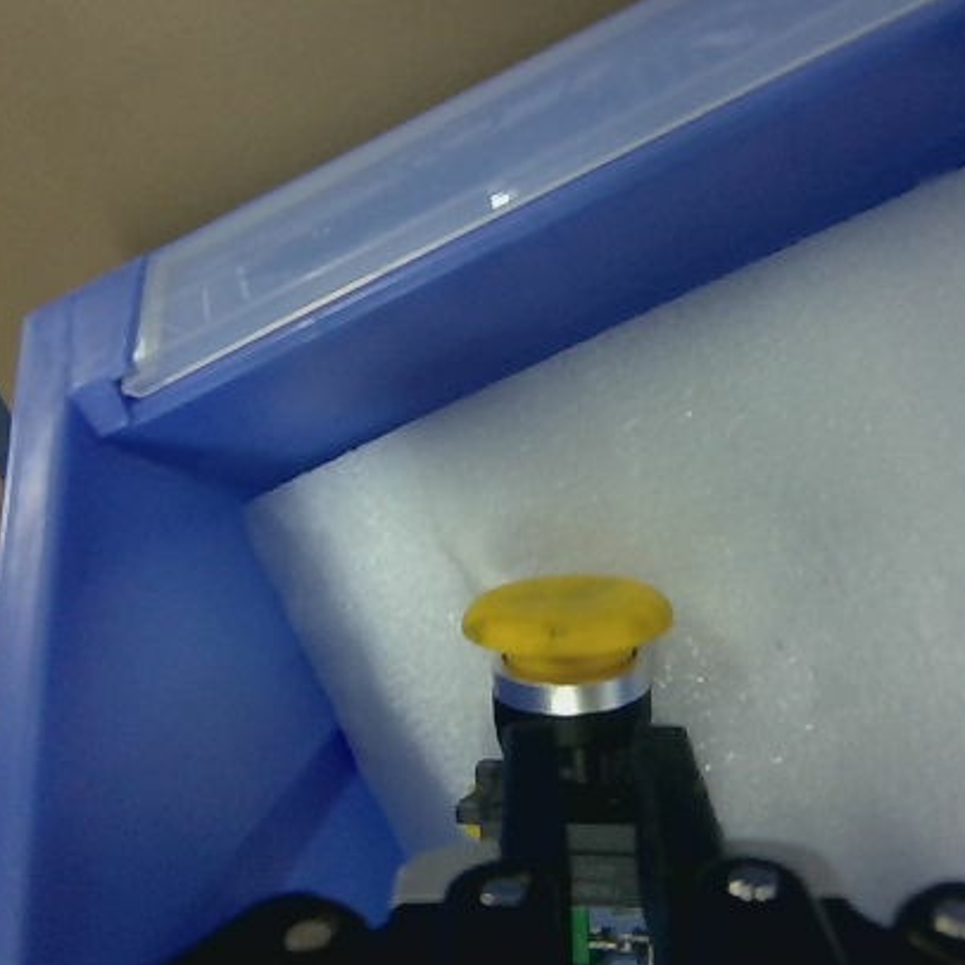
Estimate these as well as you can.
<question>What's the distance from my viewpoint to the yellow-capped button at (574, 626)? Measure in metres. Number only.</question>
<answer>0.190</answer>
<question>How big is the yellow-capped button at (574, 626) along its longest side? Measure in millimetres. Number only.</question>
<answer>37</answer>
